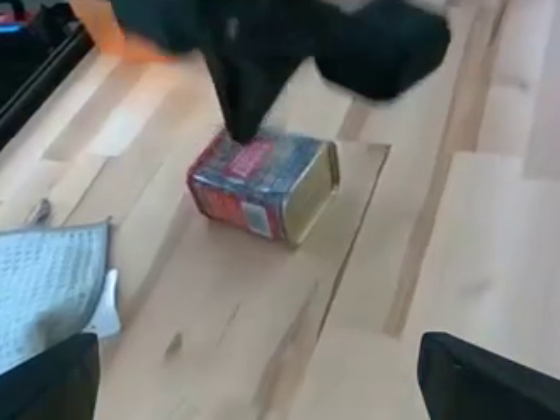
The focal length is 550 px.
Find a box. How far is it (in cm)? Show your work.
Location: (264, 182)
Edges: (195, 165), (329, 198)
Apparent span = √((329 − 195)² + (198 − 165)²) = 138 px
Real span ≈ 9.5 cm
Distance = focal length × real span ÷ apparent span = 550 × 9.5 ÷ 138 = 37.9 cm
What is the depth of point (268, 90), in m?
0.313
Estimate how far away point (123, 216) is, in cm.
43.8
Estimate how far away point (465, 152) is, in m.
0.385
